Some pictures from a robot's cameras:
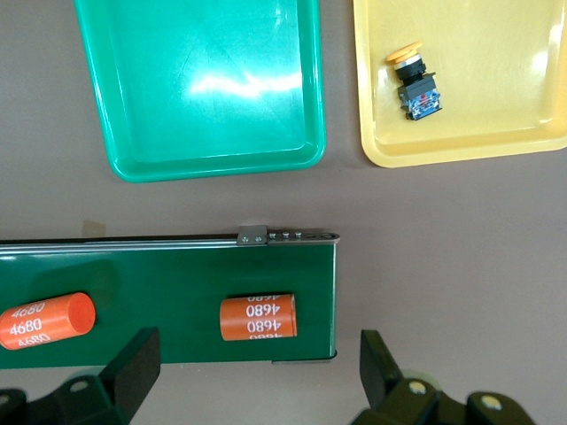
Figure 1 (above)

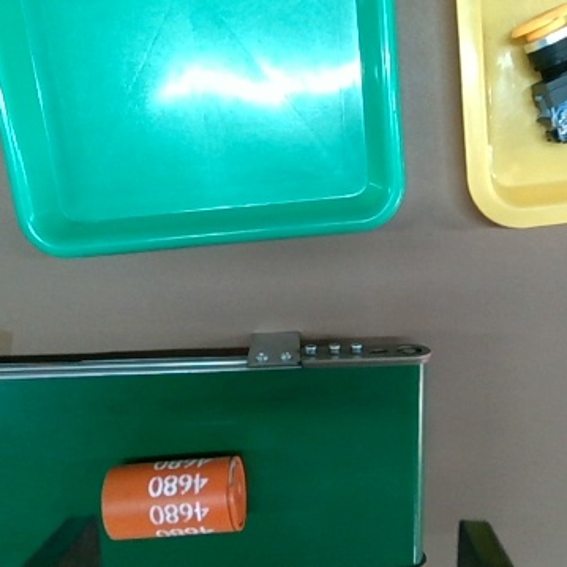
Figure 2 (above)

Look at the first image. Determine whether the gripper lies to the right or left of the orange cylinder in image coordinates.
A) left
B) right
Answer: B
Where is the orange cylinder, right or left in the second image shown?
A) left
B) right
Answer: A
